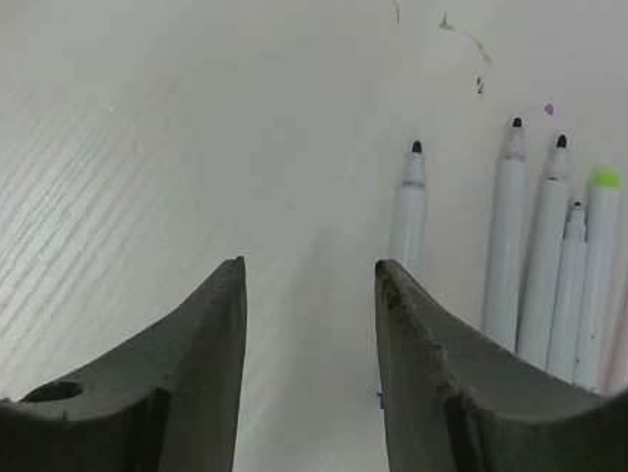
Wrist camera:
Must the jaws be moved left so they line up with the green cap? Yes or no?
no

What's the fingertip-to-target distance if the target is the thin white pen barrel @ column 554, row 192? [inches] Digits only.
4

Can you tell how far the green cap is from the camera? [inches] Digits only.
9

